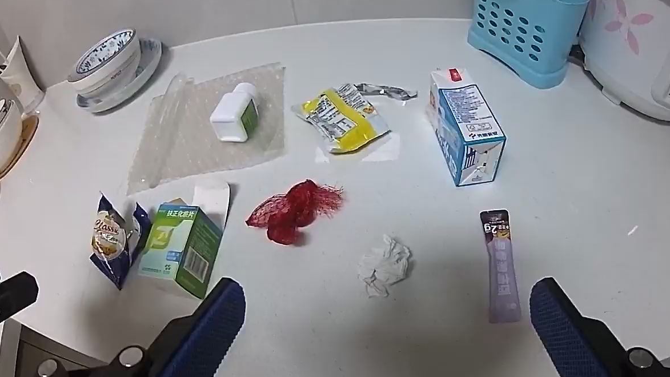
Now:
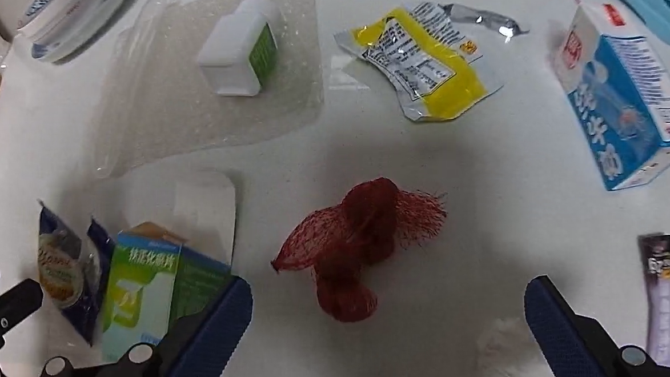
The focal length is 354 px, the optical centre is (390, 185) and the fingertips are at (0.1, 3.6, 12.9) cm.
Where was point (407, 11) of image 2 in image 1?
[334, 90]
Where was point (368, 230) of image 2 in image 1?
[299, 207]
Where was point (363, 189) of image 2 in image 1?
[298, 186]
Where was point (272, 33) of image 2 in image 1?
[255, 105]
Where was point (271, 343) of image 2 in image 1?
[239, 261]
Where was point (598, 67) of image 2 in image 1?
[441, 109]
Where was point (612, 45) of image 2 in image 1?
[444, 93]
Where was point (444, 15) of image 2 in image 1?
[356, 91]
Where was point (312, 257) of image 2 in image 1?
[267, 219]
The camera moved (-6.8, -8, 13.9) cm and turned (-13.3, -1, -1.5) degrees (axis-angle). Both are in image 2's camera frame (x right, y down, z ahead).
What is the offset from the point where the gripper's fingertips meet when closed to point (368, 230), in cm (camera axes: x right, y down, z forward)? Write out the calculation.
In image 1: (299, 207)
Lens distortion: small
Without the rotation = (299, 207) rotated by (13.3, 1, 1.5) degrees = (305, 122)
Shift in y = 122 - 230 = -108 px
Pixels from centre = 122 - 185 = -63 px
Depth = (focal length × move down - pixels from centre × move ahead) / shift = (354 × (-8) - (-63) × 13.9) / (-108) = (-2832 - (-875.7)) / (-108) = -1956.3 / (-108) = 18.1 cm
Right of the camera = (x - centre x) × depth / focal length = (368 - 390) × 18.1 / 354 = -1.1 cm
Down from the camera = (y - centre y) × depth / focal length = (230 - 185) × 18.1 / 354 = 2.3 cm
Offset = (right, down, depth) - fingertips = (-1.1, 2.3, 18.1) - (0.1, 3.6, 12.9) = (-1.2, -1.3, 5.2) cm
Would closing now pinch that exact spot? no
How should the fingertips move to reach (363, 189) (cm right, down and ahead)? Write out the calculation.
In image 1: (298, 186)
Lens distortion: small
Without the rotation = (298, 186) rotated by (13.3, 1, 1.5) degrees = (303, 100)
Shift in y = 100 - 189 = -89 px
Pixels from centre = 100 - 185 = -85 px
Depth = (focal length × move down - pixels from centre × move ahead) / shift = (354 × (-8) - (-85) × 13.9) / (-89) = (-2832 - (-1181.5)) / (-89) = -1650.5 / (-89) = 18.5 cm
Right of the camera = (x - centre x) × depth / focal length = (363 - 390) × 18.5 / 354 = -1.4 cm
Down from the camera = (y - centre y) × depth / focal length = (189 - 185) × 18.5 / 354 = 0.2 cm
Offset = (right, down, depth) - fingertips = (-1.4, 0.2, 18.5) - (0.1, 3.6, 12.9) = (-1.5, -3.4, 5.6) cm
Would closing now pinch that exact spot? no
